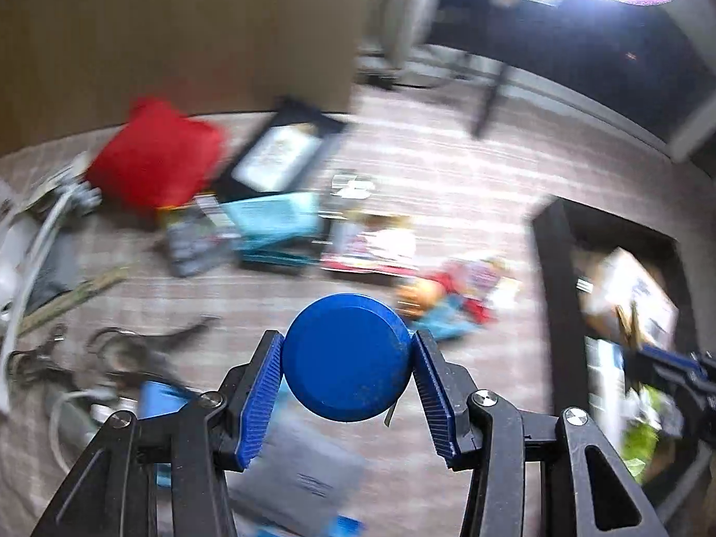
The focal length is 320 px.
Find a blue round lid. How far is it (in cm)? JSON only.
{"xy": [346, 352], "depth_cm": 10.5}
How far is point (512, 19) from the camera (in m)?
0.242
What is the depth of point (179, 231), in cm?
20.6
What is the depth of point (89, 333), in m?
0.183
